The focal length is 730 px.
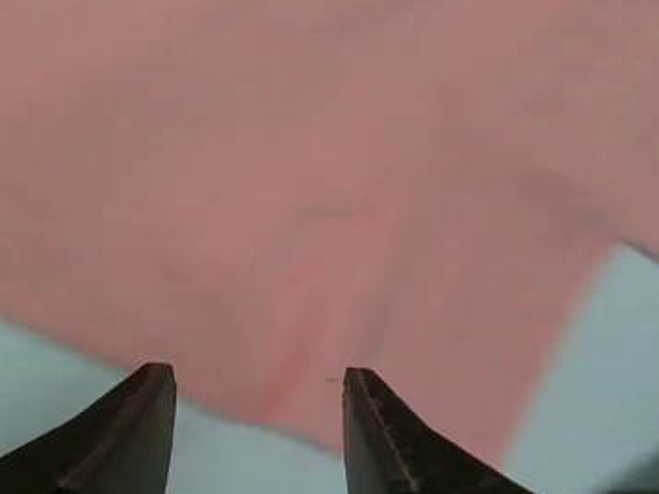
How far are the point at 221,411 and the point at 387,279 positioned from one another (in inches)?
3.85

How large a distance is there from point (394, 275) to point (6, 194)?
0.568ft

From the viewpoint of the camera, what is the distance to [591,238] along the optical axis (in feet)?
1.314

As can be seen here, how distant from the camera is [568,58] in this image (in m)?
0.385

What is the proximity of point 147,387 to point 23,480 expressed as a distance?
0.043 metres

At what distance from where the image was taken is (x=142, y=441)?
11.0 centimetres

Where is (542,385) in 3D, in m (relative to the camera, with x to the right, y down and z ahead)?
(0.113, 0.074, 0.392)

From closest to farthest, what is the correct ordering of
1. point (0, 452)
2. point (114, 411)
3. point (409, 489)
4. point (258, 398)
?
point (409, 489)
point (114, 411)
point (0, 452)
point (258, 398)

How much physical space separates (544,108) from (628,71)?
61 millimetres

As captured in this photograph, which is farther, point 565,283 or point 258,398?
point 565,283

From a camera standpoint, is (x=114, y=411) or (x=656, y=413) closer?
(x=114, y=411)

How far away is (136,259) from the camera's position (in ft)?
0.944

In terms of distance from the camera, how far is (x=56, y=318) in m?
0.275

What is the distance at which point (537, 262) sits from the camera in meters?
0.385

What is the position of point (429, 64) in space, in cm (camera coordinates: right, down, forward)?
(4.6, -8.4, 34.6)

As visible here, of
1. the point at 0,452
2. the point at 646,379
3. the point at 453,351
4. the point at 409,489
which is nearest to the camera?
the point at 409,489

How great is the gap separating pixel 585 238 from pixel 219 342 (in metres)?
0.210

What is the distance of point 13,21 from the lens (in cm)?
26.2

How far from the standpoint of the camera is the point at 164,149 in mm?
291

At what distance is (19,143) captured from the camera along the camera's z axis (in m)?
0.265

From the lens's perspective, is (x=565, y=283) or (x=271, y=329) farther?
(x=565, y=283)

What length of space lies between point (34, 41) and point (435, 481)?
24.0 cm

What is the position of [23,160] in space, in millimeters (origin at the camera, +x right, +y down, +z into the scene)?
(-114, -32, 266)
